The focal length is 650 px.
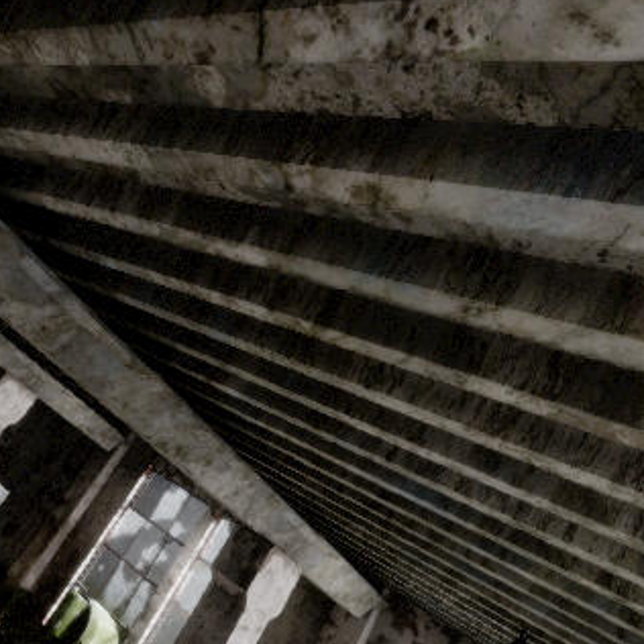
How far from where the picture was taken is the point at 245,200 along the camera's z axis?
268 cm

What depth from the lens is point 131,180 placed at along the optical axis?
312 centimetres

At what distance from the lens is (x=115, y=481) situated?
13.0 meters

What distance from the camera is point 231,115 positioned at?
7.04ft

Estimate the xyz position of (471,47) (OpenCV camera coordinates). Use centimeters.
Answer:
(29, -55, 126)

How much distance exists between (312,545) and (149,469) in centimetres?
590

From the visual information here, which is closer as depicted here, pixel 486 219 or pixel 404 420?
pixel 486 219

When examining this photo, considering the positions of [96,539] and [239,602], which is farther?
[96,539]

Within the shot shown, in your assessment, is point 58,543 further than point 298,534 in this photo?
Yes

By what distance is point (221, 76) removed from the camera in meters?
2.03

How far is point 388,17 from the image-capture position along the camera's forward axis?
1294 mm

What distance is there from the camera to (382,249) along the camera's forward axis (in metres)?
2.29

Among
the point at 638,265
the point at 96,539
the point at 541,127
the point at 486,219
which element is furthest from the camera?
the point at 96,539

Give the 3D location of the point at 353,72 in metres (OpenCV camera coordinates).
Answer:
(0.08, -0.68, 1.72)

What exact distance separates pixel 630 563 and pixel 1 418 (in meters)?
10.1

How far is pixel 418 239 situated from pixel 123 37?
1.15m

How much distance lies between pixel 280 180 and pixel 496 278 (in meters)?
0.73

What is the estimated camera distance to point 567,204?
4.98 feet

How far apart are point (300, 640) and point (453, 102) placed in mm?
9972

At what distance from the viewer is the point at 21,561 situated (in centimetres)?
1242

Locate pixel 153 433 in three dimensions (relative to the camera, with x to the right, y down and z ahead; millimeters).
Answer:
(-1461, 920, 5631)

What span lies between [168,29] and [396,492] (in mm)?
3791

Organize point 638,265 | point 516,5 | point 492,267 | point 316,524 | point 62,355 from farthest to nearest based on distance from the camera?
point 316,524, point 62,355, point 492,267, point 638,265, point 516,5
